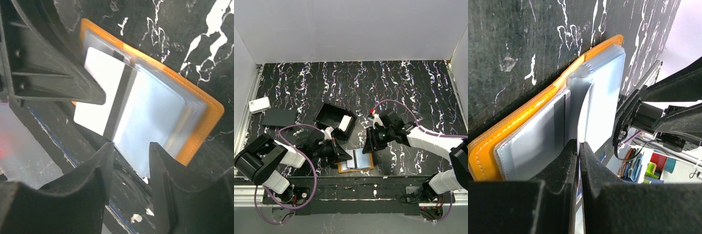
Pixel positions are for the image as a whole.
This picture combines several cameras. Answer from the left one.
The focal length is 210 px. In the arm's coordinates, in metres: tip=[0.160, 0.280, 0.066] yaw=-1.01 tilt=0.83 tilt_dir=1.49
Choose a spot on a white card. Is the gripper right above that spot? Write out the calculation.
White card: at (91, 116)
Going straight down, the gripper lands at: (161, 128)
Error right in the picture ≈ -0.074 m
Error up in the picture ≈ -0.005 m (measured parallel to the ground, though from here the point appears above the landing spot)
Picture right, in the arm's axes = (cos(yaw), sin(yaw)) = (cos(-1.01), sin(-1.01)) = (0.532, -0.847)
Picture up, in the arm's axes = (-sin(yaw), cos(yaw)) = (0.847, 0.532)
Move = error right × picture right + error up × picture up = -0.074 × (0.532, -0.847) + (-0.005) × (0.847, 0.532) = (-0.044, 0.060) m
Goal = tip + move = (0.160, 0.280) + (-0.044, 0.060) = (0.116, 0.340) m
Distance to move = √((-0.044)² + 0.060²) = 0.074 m
Lined up (within 0.02 m)? 0.074 ≥ 0.02, so no
